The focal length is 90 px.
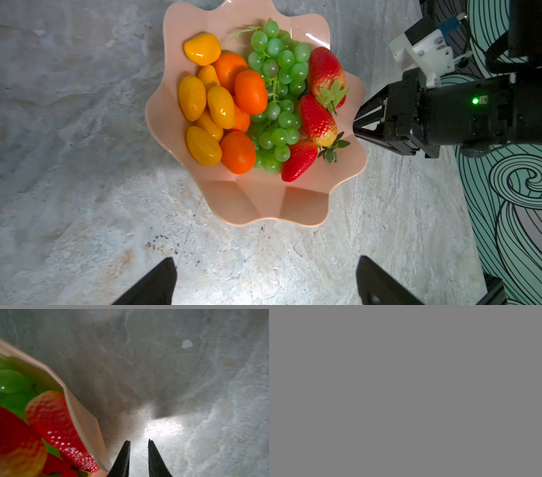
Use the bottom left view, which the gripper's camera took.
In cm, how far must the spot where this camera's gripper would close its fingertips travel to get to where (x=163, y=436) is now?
3.9

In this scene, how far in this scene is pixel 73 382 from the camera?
0.415 feet

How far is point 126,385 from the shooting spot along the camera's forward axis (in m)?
0.110

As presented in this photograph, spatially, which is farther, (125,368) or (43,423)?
(125,368)

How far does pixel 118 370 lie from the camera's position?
10.6 cm

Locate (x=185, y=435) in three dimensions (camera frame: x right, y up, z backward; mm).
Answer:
(56, -47, -110)

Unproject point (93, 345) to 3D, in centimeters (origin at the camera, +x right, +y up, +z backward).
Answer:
(-4.8, 4.8, -10.5)

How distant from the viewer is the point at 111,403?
0.398 feet

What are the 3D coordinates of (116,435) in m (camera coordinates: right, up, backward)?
(-0.028, -0.059, -0.136)

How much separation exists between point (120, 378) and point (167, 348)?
0.183ft

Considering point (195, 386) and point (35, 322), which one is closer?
point (195, 386)

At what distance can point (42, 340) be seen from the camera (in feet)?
0.391

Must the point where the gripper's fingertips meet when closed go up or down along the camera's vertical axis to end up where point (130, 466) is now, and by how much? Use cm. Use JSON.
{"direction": "down", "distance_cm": 5.7}

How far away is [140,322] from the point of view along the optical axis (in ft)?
0.288

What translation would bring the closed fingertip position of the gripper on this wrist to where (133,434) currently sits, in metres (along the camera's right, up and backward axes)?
(-0.005, -0.003, -0.032)

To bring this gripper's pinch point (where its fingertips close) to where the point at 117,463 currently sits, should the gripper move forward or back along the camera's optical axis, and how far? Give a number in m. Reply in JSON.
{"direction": "back", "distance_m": 0.029}

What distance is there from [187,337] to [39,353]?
0.181m

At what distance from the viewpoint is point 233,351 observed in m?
0.077

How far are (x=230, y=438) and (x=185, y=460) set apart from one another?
0.179 feet

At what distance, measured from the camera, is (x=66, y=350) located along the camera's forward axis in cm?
11.6

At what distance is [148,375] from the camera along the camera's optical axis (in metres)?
0.100

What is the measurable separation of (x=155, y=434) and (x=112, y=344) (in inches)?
4.35

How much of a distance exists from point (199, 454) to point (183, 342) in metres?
0.119

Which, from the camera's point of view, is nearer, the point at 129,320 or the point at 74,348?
the point at 129,320

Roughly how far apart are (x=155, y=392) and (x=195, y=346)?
2.07 inches
